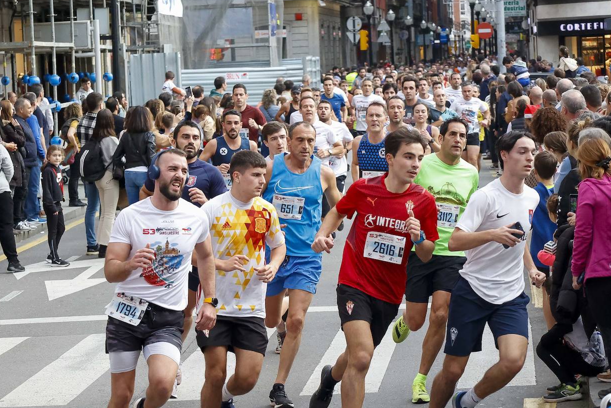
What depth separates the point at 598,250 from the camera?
5.64m

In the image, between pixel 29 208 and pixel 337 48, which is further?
pixel 337 48

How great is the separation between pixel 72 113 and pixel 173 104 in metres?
1.61

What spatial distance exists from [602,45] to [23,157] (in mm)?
43386

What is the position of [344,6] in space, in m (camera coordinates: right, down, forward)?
(2.46, -12.41, 65.19)

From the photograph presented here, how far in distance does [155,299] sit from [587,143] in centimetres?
258

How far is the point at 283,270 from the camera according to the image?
7.49 m

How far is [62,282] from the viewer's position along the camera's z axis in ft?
39.2

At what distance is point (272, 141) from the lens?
29.0ft

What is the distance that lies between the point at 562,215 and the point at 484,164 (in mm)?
15239

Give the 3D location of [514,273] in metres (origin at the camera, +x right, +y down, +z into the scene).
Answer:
(1.23, 0.41, 6.08)

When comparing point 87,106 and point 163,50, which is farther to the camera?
point 163,50

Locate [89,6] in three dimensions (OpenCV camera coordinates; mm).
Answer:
(-4951, -4532, 23814)

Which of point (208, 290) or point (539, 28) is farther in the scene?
point (539, 28)

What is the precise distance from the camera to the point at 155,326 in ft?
18.9

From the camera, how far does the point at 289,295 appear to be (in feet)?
24.5

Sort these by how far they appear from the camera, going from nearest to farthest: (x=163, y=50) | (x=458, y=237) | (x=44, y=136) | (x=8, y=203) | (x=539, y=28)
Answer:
(x=458, y=237) → (x=8, y=203) → (x=44, y=136) → (x=163, y=50) → (x=539, y=28)

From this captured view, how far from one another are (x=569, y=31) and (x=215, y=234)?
162ft

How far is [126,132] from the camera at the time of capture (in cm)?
1270

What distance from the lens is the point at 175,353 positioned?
5725mm

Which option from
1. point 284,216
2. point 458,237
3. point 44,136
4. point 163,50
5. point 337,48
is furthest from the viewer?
point 337,48

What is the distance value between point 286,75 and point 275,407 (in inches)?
930

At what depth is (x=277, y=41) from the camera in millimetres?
37681
